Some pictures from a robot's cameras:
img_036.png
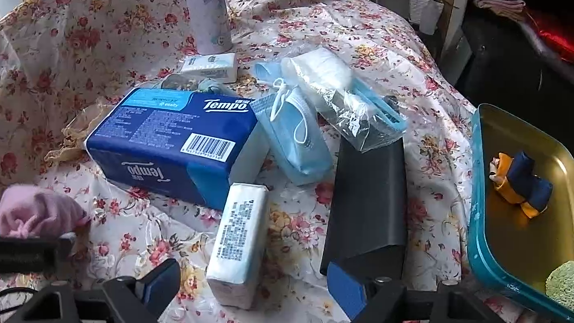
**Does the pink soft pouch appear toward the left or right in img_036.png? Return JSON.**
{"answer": "left"}

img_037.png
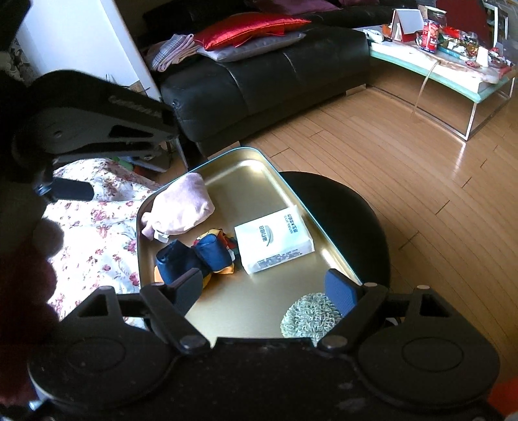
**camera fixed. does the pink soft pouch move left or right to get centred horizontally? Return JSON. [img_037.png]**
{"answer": "right"}

